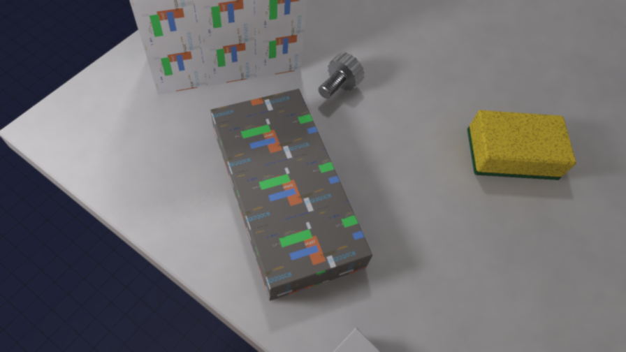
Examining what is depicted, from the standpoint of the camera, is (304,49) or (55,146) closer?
(55,146)

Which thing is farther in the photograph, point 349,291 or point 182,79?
point 182,79

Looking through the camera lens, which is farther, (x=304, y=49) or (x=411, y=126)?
(x=304, y=49)

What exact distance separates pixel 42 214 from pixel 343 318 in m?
1.160

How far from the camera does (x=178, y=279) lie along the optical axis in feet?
1.416

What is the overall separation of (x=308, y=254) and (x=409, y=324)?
0.353 ft

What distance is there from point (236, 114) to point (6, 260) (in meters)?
1.075

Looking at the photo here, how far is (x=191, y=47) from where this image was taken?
481 mm

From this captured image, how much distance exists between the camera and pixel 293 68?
0.550m

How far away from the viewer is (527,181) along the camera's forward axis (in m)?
0.510

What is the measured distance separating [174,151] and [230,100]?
82 mm

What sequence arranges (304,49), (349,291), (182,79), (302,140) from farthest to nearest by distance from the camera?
(304,49) > (182,79) > (302,140) > (349,291)

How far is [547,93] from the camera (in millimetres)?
571

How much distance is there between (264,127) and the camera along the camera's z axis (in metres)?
0.473

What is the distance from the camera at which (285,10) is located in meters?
0.474

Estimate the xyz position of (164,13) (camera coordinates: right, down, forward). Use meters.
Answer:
(-0.131, -0.143, 0.437)

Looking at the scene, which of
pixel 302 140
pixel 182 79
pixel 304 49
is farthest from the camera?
pixel 304 49

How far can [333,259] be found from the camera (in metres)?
0.414

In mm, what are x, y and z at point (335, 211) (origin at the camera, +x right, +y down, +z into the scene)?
(20, 31, 436)

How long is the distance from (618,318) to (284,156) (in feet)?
1.101

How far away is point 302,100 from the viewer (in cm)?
49.2

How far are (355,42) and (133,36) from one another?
25.4cm

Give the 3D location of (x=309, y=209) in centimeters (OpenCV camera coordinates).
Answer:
(-0.3, 2.9, 43.4)
